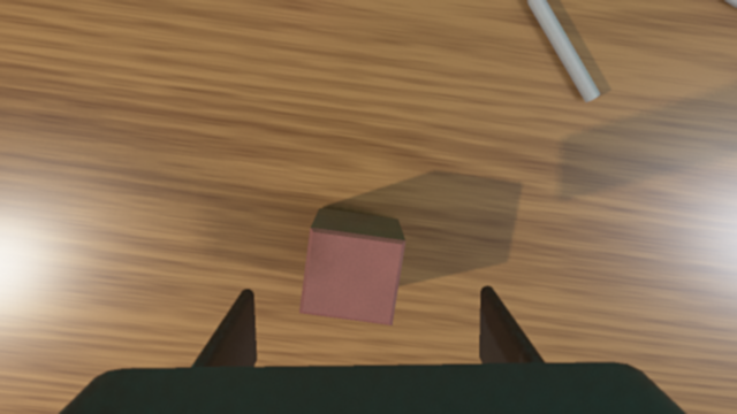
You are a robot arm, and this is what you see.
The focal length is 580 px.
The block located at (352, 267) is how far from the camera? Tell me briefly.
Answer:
The z-distance from the camera to the block located at (352, 267) is 21.3 cm.
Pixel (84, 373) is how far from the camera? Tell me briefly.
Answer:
The z-distance from the camera to pixel (84, 373) is 26.9 cm.
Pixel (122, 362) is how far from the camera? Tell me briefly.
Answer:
The z-distance from the camera to pixel (122, 362) is 26.8 cm.
